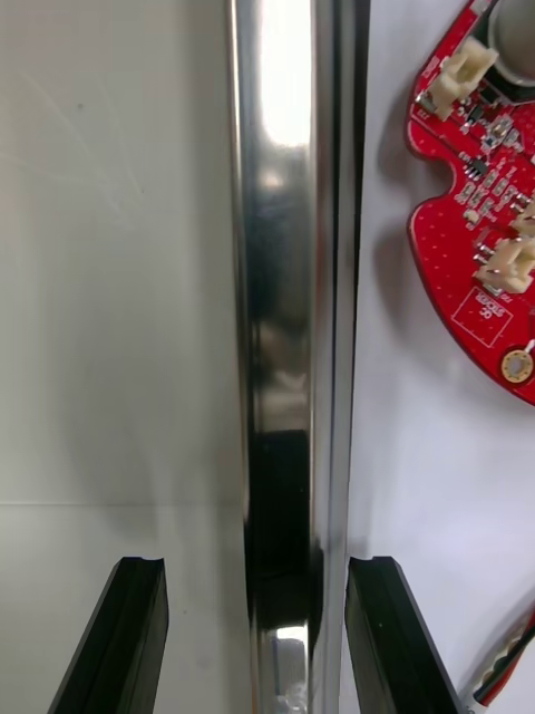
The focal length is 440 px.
Is the distance from the camera to the circuit board at pixel (479,223) greater than the distance to the spot at pixel (109,495)? (Y/N) -> N
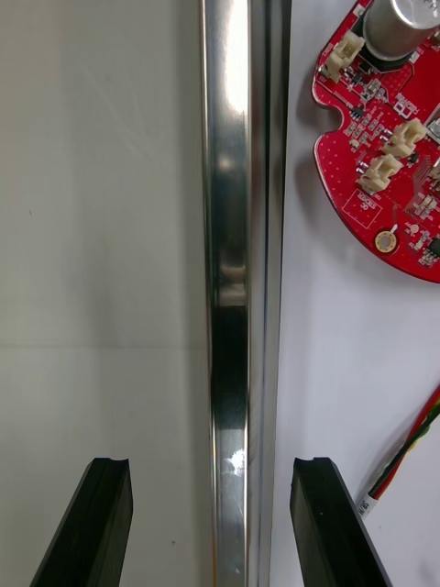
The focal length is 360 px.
Is the distance from the camera to the spot at pixel (138,462) greater than the distance to the circuit board at pixel (395,157)? (Y/N) -> Y
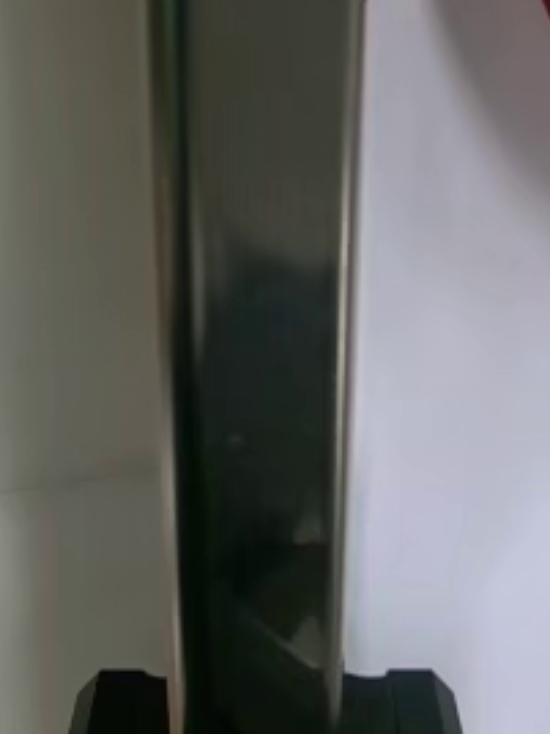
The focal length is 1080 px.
Is the distance from the camera to the spot at pixel (288,360) greater than the distance to the spot at pixel (411,516)? (Y/N) -> N
